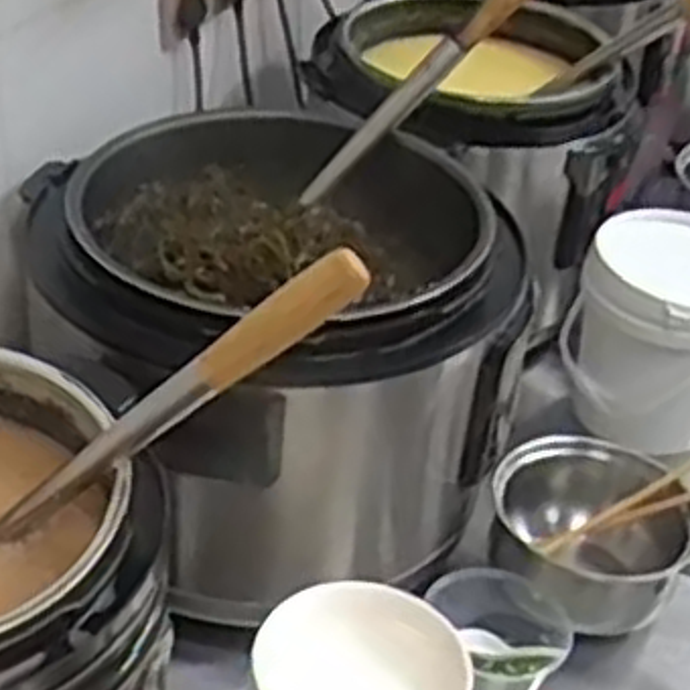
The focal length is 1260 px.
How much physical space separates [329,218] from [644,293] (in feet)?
1.058

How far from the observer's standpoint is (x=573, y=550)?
3.872ft

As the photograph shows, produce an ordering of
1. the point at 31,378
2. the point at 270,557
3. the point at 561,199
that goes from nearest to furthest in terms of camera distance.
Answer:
the point at 31,378 → the point at 270,557 → the point at 561,199

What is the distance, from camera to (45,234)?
0.985 metres

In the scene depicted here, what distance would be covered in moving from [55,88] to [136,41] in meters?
0.150

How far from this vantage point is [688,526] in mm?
1163

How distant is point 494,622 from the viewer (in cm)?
108.2

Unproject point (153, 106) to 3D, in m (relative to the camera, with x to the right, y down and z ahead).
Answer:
(-0.192, -0.237, 1.262)

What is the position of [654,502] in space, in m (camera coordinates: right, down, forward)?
(0.278, 0.143, 1.164)

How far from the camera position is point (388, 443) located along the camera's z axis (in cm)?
112.0

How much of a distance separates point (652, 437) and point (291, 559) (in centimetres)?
49.2

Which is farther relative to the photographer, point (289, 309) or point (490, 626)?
point (490, 626)

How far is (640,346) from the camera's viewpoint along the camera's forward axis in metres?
1.284

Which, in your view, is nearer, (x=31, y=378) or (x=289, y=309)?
(x=289, y=309)

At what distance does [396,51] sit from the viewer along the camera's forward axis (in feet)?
4.994

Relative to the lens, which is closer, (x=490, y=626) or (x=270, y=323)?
(x=270, y=323)

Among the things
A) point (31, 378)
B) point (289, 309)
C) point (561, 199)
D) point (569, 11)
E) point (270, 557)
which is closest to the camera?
point (289, 309)

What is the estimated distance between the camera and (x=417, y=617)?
912 mm

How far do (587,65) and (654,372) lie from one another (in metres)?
0.345

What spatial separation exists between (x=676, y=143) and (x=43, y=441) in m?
1.207

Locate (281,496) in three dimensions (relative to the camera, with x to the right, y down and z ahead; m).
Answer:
(-0.055, 0.130, 1.077)

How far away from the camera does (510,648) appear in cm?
103.3

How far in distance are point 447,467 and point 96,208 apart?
0.389m
